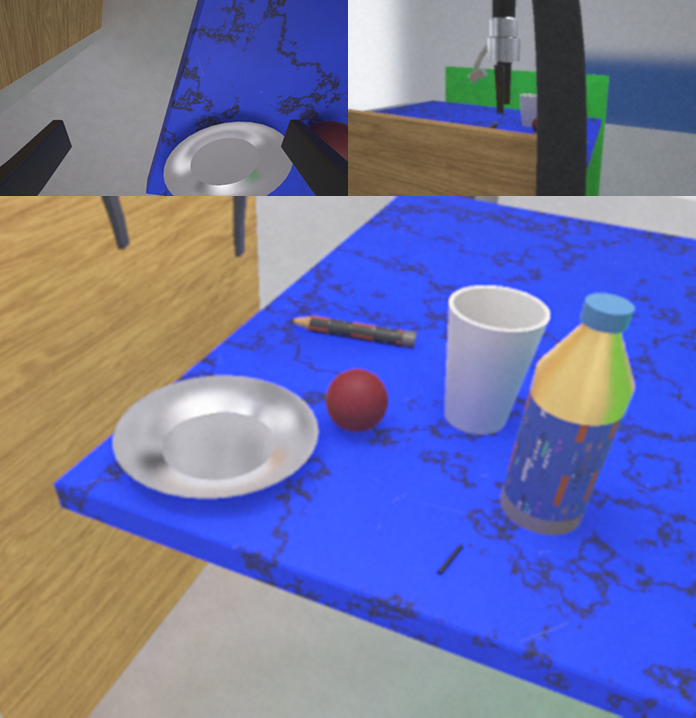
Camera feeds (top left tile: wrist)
**Question:** How far is the plate @ (228, 162) to the point at (248, 119)? Use millimetres. Reply in plain English.
**Answer:** Close to 72 millimetres.

**Question:** How far is the point at (251, 151) to the point at (73, 173)? Use millimetres. Reply in plain English.
**Answer:** Close to 1697 millimetres.

**Question:** How far is the point at (346, 112) to the point at (119, 157)? Use millimetres. Reply in plain English.
**Answer:** Close to 1478 millimetres.

**Question:** How far is the point at (120, 192) to the point at (209, 195)? Use millimetres. Reply in plain English.
**Answer:** Close to 1676 millimetres.

**Question:** Along the viewing direction, how far away is the plate @ (228, 162)? Use millimetres. Reply in plain English.
**Answer:** Estimated at 262 millimetres.

**Question:** What distance is the point at (346, 112) from the camera at? Use millimetres. Reply in plain English.
**Answer:** Depth: 231 millimetres.

**Question:** Which is closest to the camera between the point at (120, 192) and the point at (209, 195)? Reply in plain English.
**Answer:** The point at (209, 195) sits closer.

